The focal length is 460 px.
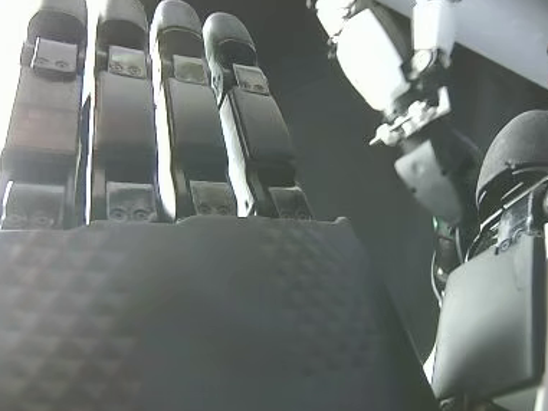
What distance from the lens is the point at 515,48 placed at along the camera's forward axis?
620mm

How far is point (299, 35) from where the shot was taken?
0.80 meters

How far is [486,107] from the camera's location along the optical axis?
2.690 feet

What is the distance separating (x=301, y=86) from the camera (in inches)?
31.28

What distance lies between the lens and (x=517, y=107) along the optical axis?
2.665 ft

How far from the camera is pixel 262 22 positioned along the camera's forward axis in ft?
2.61
